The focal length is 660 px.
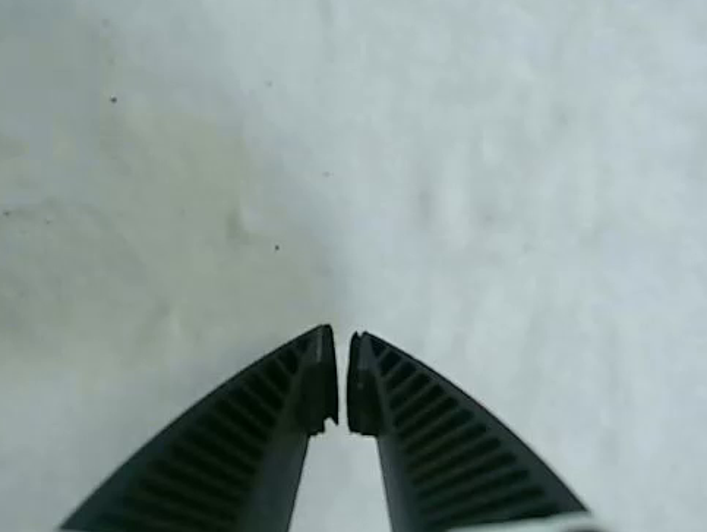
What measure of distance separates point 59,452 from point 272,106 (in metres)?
0.082

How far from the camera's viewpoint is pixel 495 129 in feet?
0.412

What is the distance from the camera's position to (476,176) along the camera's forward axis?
5.02 inches

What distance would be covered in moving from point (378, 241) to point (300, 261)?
0.62 inches

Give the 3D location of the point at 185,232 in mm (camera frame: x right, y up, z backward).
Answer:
(-32, 6, -127)

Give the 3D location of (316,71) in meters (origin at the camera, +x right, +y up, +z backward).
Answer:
(-0.007, 0.036, -0.121)

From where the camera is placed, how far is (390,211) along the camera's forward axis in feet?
0.421

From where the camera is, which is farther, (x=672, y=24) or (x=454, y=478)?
(x=672, y=24)

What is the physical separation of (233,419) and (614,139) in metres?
0.087

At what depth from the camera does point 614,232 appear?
13.2 centimetres

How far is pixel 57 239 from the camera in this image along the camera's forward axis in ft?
0.413

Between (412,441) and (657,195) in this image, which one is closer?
(412,441)

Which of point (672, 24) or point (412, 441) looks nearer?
point (412, 441)

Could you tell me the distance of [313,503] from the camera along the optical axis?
0.143 meters

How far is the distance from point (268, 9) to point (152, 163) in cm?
3.5

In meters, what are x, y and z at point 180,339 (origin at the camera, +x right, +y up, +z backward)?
(-0.034, -0.014, -0.132)

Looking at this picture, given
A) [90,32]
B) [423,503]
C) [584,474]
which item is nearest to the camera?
[423,503]

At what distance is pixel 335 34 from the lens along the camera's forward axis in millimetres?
120

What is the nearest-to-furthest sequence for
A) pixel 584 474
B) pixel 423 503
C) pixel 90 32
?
pixel 423 503, pixel 90 32, pixel 584 474

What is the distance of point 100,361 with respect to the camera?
132 mm

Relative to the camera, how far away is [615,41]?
0.123m

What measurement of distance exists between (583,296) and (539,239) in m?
0.015
